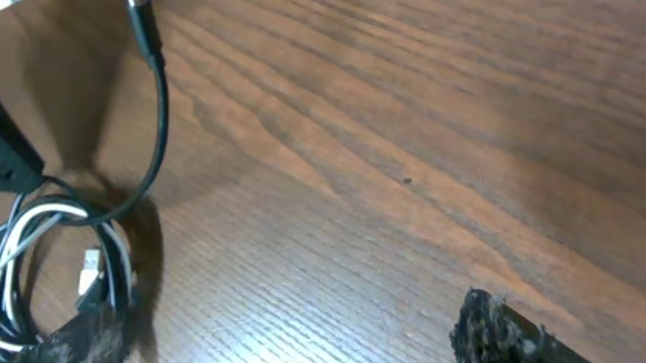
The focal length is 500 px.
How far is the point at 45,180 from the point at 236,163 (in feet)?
0.441

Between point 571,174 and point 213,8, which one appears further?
point 213,8

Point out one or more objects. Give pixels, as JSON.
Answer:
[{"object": "black plug", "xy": [139, 6]}]

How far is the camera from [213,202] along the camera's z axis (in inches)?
10.31

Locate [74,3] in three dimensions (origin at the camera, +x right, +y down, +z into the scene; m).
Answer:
(-0.173, -0.124, 0.328)

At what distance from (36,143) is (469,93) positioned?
273 mm

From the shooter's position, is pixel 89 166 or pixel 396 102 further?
pixel 89 166

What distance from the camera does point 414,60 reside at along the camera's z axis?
23.8cm

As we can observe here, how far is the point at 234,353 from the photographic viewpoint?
0.243m

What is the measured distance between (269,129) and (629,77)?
0.517 ft

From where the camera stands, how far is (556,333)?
200 millimetres

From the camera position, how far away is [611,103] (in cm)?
20.7

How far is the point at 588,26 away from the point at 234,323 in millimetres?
206

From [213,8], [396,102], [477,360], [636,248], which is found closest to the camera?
[477,360]

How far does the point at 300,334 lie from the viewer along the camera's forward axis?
0.766 ft

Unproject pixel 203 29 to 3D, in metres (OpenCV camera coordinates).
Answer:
(-0.070, -0.089, 0.284)

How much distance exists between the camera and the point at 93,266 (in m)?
0.270

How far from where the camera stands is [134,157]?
28.6 centimetres
